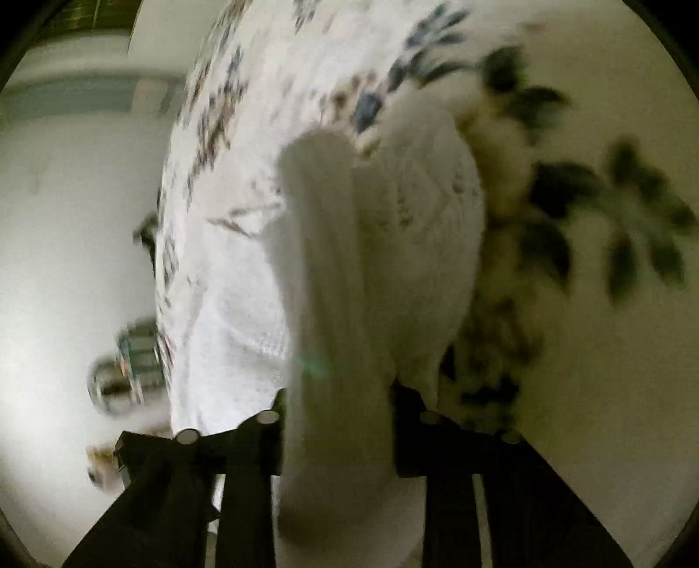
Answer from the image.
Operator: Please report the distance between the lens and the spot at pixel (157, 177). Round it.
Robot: 148 centimeters
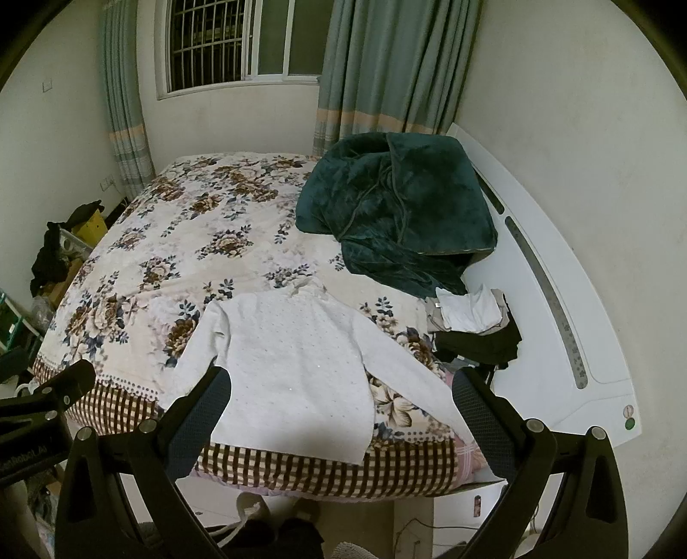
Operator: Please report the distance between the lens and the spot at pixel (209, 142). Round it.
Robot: 159 centimeters
